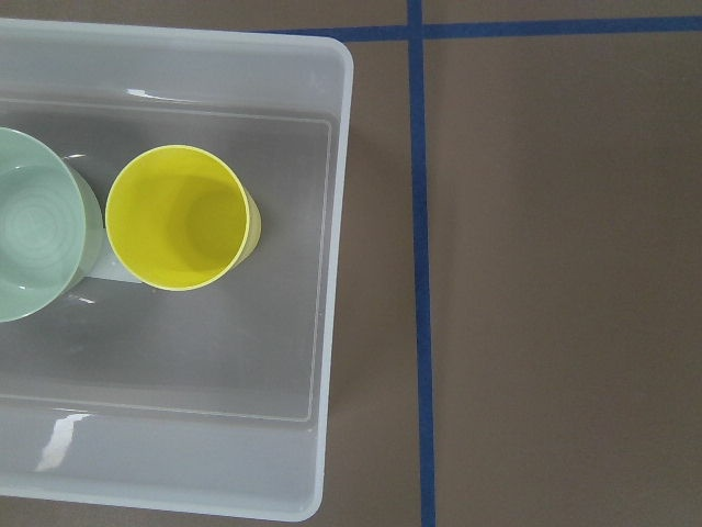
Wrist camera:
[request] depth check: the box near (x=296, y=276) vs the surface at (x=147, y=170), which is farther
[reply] box near (x=296, y=276)
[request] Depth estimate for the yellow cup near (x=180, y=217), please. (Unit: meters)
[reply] 0.340
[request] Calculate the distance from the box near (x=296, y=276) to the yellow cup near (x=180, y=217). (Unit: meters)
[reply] 0.086
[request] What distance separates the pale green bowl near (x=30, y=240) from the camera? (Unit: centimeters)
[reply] 35.4
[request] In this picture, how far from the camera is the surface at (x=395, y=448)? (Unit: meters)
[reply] 0.354
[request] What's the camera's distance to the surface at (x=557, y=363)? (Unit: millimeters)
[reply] 350
